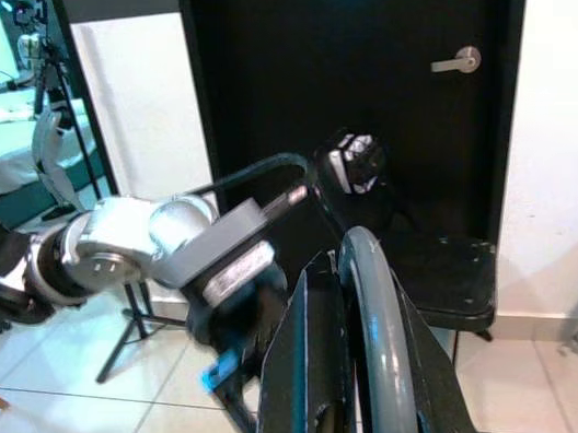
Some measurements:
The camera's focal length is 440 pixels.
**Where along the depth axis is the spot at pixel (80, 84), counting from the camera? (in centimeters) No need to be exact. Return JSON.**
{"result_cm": 123}

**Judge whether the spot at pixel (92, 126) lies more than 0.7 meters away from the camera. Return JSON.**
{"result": true}

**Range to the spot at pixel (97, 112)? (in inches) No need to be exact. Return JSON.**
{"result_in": 50}

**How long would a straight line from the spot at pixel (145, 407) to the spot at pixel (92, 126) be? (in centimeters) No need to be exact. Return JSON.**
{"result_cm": 82}

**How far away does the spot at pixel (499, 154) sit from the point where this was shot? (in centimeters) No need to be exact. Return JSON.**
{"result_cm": 110}

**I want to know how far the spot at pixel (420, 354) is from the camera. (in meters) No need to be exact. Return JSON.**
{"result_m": 0.08}

